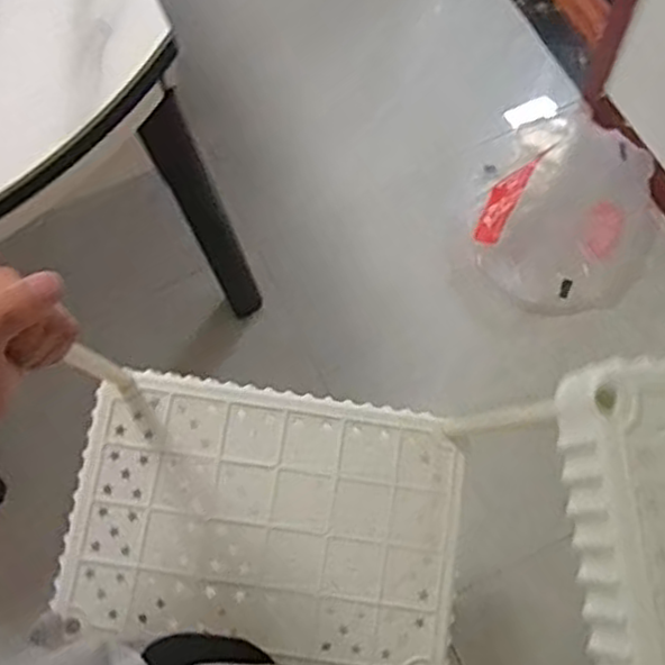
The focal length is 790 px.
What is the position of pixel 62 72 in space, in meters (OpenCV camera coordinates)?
(-0.317, -0.306, 0.933)

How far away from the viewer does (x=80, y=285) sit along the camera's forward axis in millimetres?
1718

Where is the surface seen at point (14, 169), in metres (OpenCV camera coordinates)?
(-0.355, -0.182, 0.889)

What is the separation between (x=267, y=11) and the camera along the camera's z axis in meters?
2.16

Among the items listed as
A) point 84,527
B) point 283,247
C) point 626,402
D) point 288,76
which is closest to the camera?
point 626,402

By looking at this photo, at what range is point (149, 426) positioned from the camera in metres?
0.59

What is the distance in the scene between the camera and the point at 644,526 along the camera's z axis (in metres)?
0.34

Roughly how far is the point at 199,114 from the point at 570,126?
3.224 ft

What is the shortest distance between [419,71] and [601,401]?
1675 mm

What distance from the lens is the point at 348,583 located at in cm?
57.0

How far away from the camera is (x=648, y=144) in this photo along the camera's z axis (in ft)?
5.18

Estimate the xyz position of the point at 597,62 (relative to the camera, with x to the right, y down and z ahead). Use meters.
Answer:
(0.552, -0.564, 1.627)

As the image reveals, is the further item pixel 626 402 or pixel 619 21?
pixel 619 21

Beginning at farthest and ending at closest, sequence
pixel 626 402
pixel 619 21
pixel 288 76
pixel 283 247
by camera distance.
1. pixel 288 76
2. pixel 283 247
3. pixel 619 21
4. pixel 626 402

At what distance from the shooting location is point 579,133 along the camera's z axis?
1551 millimetres

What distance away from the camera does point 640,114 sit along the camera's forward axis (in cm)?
155.8

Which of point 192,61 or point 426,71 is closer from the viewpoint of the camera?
point 426,71

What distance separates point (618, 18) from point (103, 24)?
1.01m

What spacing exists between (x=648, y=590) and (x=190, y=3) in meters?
2.20

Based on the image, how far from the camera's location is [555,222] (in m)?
1.56

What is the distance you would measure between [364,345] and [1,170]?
0.87 meters

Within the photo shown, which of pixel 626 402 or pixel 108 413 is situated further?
pixel 108 413

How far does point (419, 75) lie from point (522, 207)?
1.763 feet
